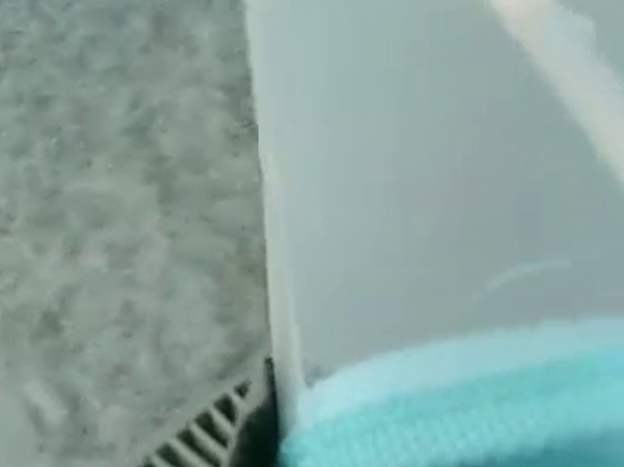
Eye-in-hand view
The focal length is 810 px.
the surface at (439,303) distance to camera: 0.150 metres
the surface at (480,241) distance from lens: 0.154 metres
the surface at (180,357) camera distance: 0.170 metres
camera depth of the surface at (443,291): 0.151 metres
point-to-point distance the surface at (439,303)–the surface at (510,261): 0.016 metres
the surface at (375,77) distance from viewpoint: 0.171 metres
